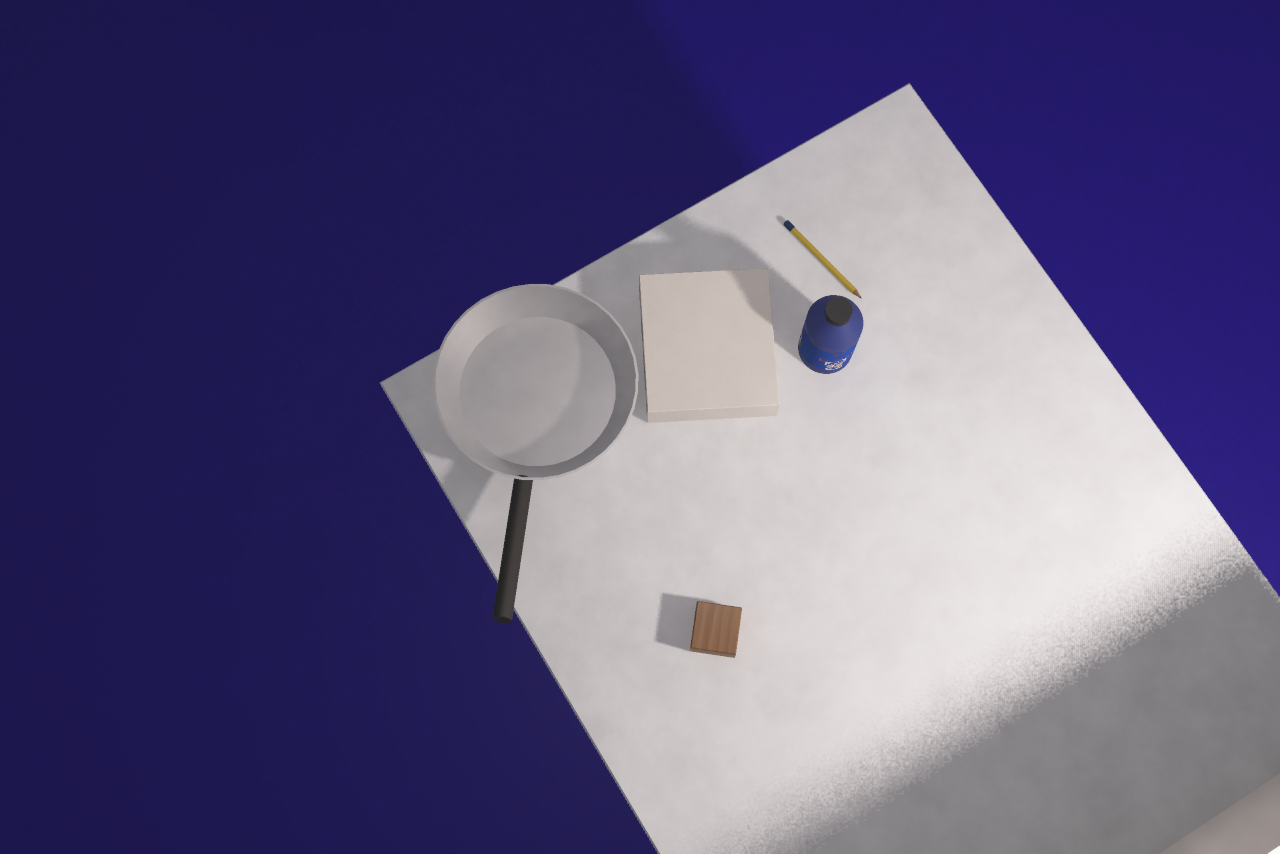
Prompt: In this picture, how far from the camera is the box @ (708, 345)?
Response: 1.88 m.

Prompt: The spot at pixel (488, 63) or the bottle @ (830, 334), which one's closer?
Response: The bottle @ (830, 334).

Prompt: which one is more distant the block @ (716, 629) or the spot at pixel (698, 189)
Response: The spot at pixel (698, 189).

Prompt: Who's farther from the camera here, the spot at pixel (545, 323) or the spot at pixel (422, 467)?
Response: The spot at pixel (422, 467).

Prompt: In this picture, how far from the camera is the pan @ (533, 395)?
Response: 1.91 m.

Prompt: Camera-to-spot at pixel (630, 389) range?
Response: 1.88 m.

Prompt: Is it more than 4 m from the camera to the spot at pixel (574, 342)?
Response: Nope.

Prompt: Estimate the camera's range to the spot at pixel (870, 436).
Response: 1.90 m.

